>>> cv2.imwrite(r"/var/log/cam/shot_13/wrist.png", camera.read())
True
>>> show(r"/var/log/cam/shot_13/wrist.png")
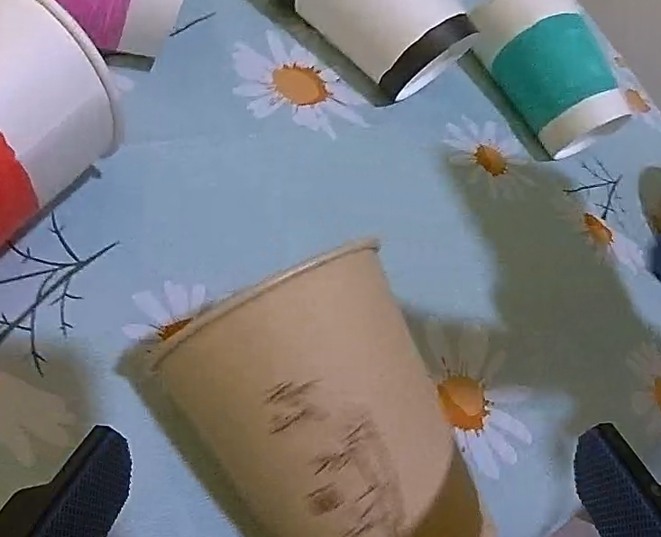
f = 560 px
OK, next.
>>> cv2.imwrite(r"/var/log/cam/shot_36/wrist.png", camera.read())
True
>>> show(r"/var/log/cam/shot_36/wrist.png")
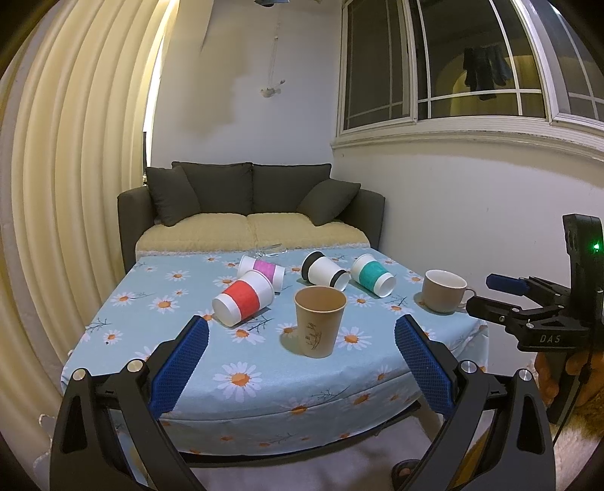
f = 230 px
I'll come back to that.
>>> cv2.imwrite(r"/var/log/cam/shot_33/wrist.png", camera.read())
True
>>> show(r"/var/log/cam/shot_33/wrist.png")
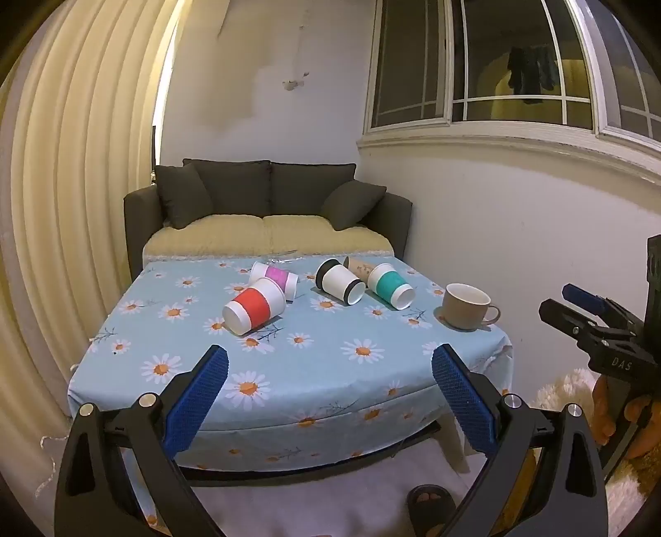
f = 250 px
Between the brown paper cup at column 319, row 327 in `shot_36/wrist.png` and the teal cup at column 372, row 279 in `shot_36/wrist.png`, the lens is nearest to the brown paper cup.
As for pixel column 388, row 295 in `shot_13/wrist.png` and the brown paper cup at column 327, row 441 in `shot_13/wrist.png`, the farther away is pixel column 388, row 295 in `shot_13/wrist.png`.
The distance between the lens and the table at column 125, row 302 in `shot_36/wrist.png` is 0.37 m.
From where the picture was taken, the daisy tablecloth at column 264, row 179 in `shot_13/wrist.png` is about 0.22 m away.
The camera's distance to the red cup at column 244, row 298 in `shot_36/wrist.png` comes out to 0.36 m.
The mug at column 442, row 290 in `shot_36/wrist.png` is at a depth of 0.40 m.
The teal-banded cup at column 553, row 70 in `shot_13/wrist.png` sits 0.27 m from the camera.
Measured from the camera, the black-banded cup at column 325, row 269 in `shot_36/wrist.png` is 0.50 m away.
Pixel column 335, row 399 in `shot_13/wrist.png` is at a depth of 0.13 m.
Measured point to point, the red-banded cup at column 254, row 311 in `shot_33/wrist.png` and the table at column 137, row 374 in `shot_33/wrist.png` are 0.21 m apart.
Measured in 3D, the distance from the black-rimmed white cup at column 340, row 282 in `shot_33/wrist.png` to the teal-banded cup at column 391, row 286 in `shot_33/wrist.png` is 0.11 m.
